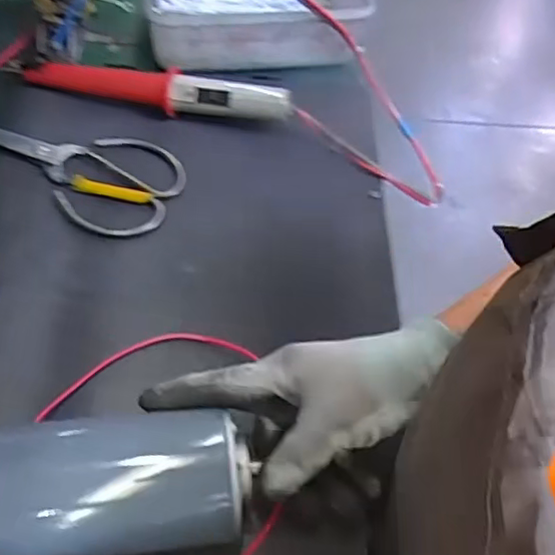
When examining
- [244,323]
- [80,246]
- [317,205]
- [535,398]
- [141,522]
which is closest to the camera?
[535,398]

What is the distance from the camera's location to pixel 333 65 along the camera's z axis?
65.8 cm

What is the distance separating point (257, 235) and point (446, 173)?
139.8cm

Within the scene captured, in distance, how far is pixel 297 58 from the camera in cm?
64.0

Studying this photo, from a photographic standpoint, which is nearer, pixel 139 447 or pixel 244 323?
pixel 139 447

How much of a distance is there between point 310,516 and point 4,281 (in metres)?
0.28

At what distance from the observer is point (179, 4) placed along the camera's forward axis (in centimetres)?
72.1

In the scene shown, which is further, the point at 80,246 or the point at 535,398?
the point at 80,246

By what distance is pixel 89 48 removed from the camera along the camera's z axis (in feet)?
2.16

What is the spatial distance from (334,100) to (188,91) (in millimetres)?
201

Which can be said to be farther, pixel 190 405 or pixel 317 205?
pixel 317 205

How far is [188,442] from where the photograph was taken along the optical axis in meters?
0.34

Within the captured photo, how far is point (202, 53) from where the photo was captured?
61.8cm

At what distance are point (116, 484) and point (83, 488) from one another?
0.057ft

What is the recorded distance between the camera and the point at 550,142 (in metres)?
1.88

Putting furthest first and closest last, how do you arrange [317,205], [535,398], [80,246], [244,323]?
[317,205] → [80,246] → [244,323] → [535,398]

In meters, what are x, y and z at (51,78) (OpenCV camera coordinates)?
(-0.220, -0.194, 0.582)

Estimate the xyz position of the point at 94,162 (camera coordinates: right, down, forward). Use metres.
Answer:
(-0.162, -0.102, 0.533)

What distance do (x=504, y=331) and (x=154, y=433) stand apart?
19.8cm

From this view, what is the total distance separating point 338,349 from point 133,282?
0.18m

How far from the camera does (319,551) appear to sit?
1.227 ft

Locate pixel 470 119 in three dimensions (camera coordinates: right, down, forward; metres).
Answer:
(0.596, -0.492, 1.966)

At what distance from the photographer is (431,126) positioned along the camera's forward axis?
6.189ft
